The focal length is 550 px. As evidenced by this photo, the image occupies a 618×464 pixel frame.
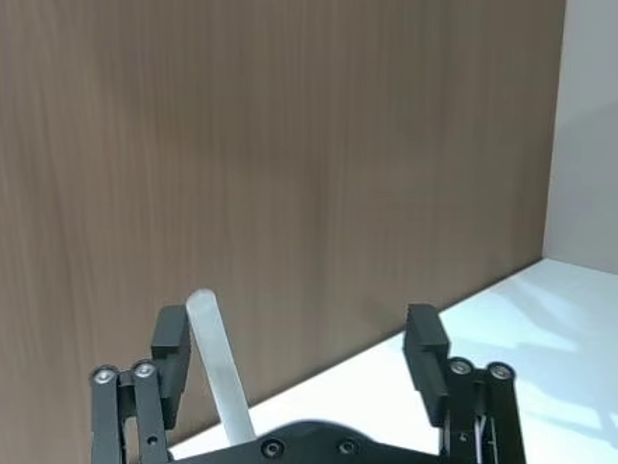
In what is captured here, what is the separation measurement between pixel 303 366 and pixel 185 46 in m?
0.28

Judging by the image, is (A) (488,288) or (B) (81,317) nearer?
(B) (81,317)

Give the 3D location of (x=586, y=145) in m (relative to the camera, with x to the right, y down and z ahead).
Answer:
(0.336, -0.106, 0.681)

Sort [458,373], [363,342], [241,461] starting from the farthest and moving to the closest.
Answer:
[363,342], [458,373], [241,461]

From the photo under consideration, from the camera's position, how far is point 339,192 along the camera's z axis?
1.473 ft

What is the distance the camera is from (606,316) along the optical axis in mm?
631

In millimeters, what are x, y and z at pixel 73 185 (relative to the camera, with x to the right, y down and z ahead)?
(-125, -25, 285)

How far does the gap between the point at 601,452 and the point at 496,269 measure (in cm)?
32.0

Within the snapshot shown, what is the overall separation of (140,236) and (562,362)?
1.370 ft

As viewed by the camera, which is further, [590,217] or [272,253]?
[590,217]

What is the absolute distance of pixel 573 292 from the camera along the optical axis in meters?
0.71

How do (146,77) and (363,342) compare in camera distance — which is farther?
(363,342)

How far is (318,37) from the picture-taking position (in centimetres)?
39.2

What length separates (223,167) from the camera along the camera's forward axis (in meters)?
0.36

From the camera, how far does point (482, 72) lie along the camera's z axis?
0.57 metres

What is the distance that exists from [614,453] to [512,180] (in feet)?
1.15

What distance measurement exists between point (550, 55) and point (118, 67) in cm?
56.6

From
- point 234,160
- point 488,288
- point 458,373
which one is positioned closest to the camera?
point 458,373

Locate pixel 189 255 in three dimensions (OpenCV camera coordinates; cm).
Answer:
(-7.7, 1.5, 35.3)

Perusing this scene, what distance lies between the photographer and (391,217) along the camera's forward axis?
0.51 metres

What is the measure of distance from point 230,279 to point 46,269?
130 millimetres

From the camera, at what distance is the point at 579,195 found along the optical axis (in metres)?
0.71

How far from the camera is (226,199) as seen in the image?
364 millimetres
